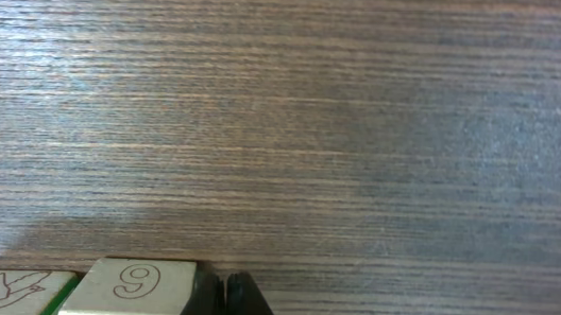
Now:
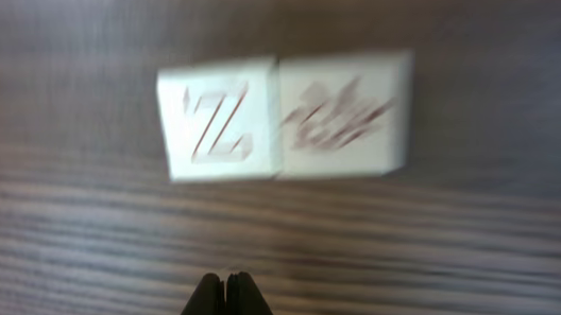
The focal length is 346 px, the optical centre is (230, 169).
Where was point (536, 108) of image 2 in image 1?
[337, 303]
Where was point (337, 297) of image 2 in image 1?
out of view
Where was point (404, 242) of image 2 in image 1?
out of view
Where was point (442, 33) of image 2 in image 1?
[240, 235]
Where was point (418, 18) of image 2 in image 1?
[215, 221]
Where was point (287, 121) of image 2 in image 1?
out of view
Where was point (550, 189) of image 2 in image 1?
out of view
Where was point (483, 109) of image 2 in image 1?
[290, 304]
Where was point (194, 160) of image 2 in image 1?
out of view
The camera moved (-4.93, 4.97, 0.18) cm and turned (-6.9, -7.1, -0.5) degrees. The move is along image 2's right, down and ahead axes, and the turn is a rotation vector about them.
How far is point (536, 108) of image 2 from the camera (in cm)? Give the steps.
Match in image 1: (337, 303)
Lens distortion: small
With the camera's turn undone = (337, 303) rotated by (6.9, 7.1, 0.5) degrees = (380, 263)
Disparity in x = 380 − 536 = -156 px
Pixels from centre = 380 − 230 = 150 px
Depth = (focal length × move right − pixels from centre × move ahead) ÷ disparity = (346 × (-4.93) − 150 × 0.18) ÷ (-156) = (-1705.78 − 27) ÷ (-156) = -1732.78 ÷ (-156) = 11.1 cm
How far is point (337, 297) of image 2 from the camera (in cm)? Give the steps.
Match in image 1: out of view, so can't triangulate
Depth ≈ 13.9 cm
